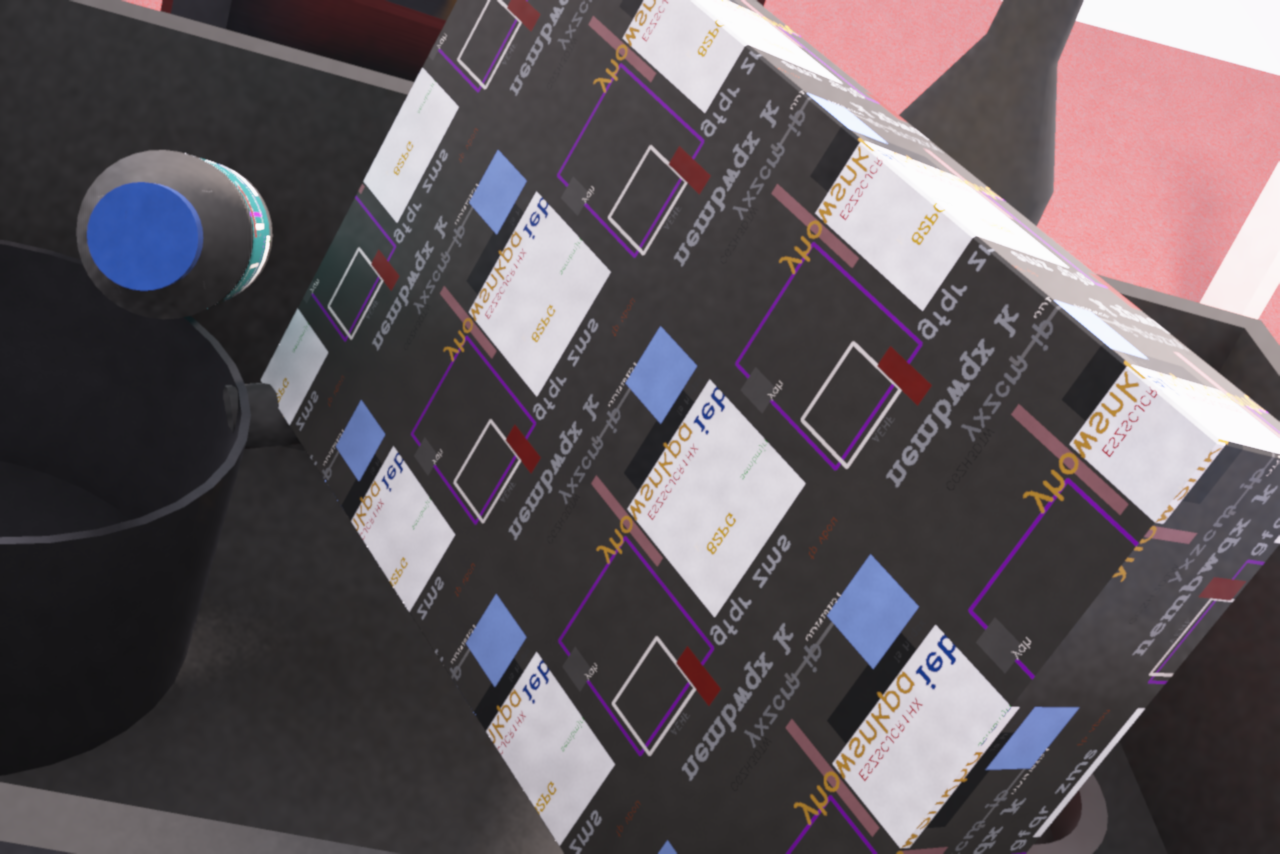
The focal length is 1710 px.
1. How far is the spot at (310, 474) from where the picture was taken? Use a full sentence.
The distance from the camera to the spot at (310, 474) is 70.9 centimeters.
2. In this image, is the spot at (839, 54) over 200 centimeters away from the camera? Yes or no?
yes
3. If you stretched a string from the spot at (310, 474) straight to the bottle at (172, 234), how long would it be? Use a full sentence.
Between the spot at (310, 474) and the bottle at (172, 234), the distance is 24.4 centimeters.
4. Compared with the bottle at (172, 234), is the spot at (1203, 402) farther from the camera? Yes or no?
no
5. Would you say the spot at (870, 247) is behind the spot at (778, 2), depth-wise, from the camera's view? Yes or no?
no
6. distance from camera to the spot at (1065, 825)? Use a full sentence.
From where the picture was taken, the spot at (1065, 825) is about 65.9 centimeters away.
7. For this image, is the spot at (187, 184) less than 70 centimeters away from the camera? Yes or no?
yes
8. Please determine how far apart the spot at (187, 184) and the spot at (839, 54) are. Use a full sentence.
The direct distance between the spot at (187, 184) and the spot at (839, 54) works out to 420.5 centimeters.
